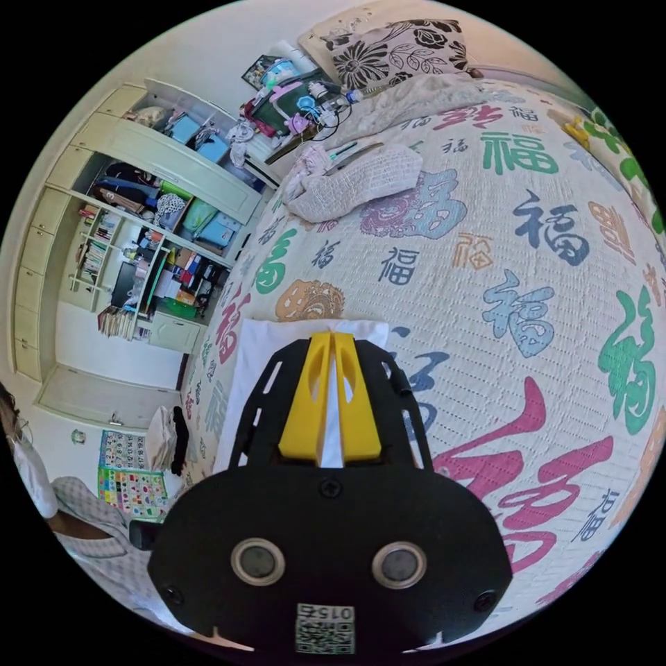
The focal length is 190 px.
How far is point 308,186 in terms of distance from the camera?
0.356m

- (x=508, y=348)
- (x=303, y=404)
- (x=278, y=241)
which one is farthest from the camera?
(x=278, y=241)

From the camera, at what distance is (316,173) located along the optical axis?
0.380m

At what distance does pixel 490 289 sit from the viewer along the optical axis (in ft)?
0.503

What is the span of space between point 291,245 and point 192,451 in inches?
29.75

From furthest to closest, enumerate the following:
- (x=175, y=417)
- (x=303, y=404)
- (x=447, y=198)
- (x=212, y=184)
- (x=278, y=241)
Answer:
(x=212, y=184), (x=175, y=417), (x=278, y=241), (x=447, y=198), (x=303, y=404)

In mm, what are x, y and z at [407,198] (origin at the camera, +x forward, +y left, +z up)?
(248, -115, 218)

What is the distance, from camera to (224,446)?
363 mm

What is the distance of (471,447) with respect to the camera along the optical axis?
0.129 metres

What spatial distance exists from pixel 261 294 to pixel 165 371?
280.0cm

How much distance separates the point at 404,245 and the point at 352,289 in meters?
0.092

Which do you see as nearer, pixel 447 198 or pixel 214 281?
pixel 447 198

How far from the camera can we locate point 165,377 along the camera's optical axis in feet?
6.866

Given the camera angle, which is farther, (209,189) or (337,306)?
(209,189)

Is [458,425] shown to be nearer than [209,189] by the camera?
Yes

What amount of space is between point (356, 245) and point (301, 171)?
0.332 metres

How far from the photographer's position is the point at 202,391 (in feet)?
1.706

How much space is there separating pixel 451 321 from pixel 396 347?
6.3 centimetres

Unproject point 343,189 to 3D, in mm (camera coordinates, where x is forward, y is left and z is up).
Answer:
(274, -16, 249)

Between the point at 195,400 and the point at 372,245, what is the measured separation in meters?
0.707

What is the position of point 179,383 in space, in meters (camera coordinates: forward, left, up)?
(2.292, 2.288, -0.680)

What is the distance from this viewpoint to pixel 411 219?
0.764ft

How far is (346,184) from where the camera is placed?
26.5 centimetres
